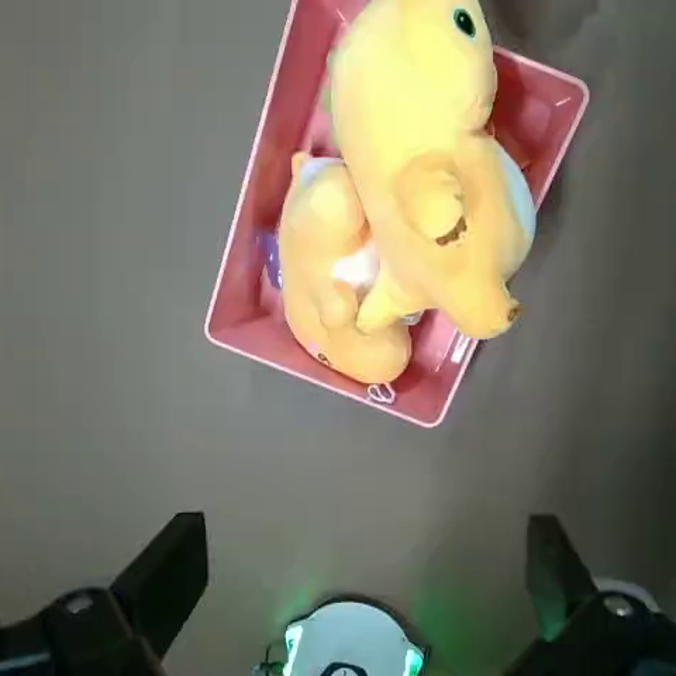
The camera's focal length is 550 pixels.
- Does the ray from the fingers go within 0.05 metres of the yellow doll seen at x=330, y=259? Reply YES or NO.
= NO
- What is the depth gap between the gripper fingertips and the yellow doll seen at x=330, y=259, along the approach direction only (meters)? Just the number.
= 0.304
